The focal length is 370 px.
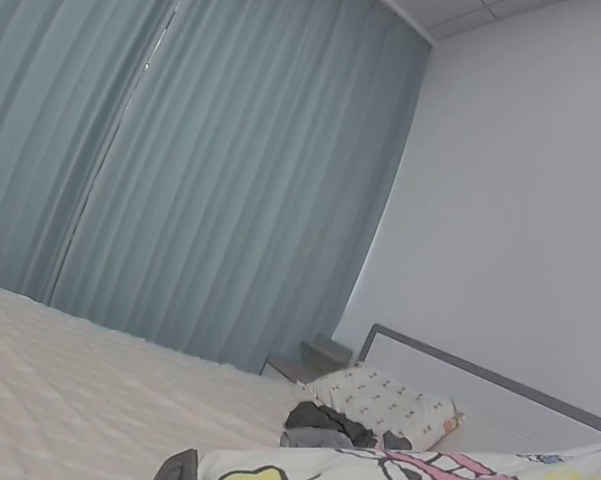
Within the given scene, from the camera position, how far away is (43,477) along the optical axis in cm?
42.0

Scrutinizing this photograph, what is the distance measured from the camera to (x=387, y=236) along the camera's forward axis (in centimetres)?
236.1

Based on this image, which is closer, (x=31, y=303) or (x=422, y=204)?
(x=31, y=303)

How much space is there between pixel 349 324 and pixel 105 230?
1.540 metres

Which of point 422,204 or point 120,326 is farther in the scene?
point 422,204

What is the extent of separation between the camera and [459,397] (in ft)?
4.951

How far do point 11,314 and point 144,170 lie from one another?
0.930 meters

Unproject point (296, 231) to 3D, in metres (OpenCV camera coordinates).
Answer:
(-0.019, -0.047, 2.154)

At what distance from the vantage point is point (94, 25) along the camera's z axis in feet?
4.722

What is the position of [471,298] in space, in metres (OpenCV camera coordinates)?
(0.815, 0.260, 1.718)

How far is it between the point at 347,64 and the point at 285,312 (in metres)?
1.581

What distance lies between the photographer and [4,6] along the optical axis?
119.0 cm

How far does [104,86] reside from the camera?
1.498 m

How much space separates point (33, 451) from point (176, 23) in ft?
6.310

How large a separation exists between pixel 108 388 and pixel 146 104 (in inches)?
52.76

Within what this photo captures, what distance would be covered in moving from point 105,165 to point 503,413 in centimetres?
200.6

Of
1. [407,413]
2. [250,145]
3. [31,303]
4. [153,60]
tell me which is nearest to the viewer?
[31,303]

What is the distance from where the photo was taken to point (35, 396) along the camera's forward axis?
0.628m

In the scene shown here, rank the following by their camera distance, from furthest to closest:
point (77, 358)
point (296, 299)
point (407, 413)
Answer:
1. point (296, 299)
2. point (407, 413)
3. point (77, 358)

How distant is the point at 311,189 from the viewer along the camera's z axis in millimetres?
2177

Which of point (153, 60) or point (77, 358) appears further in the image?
point (153, 60)

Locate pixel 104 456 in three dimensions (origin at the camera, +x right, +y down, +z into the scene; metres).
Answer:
(-0.360, 0.424, 0.569)

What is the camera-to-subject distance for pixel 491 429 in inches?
52.48
